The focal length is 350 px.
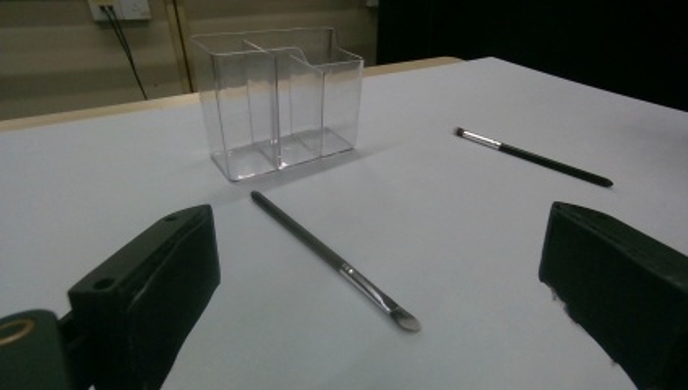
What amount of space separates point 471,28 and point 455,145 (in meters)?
1.145

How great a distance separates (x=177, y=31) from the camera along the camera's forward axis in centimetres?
130.5

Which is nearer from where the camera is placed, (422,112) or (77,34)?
(422,112)

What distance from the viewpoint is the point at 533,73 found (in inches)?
23.60

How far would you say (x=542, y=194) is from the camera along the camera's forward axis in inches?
11.79

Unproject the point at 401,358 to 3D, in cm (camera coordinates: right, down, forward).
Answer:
(2.8, 8.0, 17.2)

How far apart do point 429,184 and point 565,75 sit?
3.310 ft

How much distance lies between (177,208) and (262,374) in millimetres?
145

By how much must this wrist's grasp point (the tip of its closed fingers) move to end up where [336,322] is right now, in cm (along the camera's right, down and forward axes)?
(-1.4, 6.0, 7.2)

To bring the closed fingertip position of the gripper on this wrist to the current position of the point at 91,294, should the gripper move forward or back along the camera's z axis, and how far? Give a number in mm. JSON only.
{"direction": "back", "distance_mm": 58}

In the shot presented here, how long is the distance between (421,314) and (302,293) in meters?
0.067

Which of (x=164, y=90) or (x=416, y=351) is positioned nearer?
(x=416, y=351)

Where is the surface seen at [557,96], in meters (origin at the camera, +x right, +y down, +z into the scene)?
(0.311, -0.144, 0.512)

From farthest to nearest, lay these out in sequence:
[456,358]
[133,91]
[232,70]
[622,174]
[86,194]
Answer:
[133,91]
[622,174]
[86,194]
[232,70]
[456,358]

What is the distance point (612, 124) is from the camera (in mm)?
435

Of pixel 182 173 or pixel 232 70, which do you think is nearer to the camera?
pixel 232 70

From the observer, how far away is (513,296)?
207mm

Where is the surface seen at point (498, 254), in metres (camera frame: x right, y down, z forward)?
(0.103, 0.040, 0.236)

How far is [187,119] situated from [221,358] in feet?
0.940

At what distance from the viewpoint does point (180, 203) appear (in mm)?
260

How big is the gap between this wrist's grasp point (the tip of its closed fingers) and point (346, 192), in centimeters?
17.1

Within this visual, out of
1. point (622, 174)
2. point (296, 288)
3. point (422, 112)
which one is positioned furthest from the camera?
point (422, 112)

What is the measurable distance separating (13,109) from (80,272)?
1.339m

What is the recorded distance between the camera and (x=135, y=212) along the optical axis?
25.0 cm

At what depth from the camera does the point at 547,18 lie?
41.23 inches

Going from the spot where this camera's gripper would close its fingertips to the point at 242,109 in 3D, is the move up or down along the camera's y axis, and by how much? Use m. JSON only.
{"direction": "up", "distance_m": 0.069}

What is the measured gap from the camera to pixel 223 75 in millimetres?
235
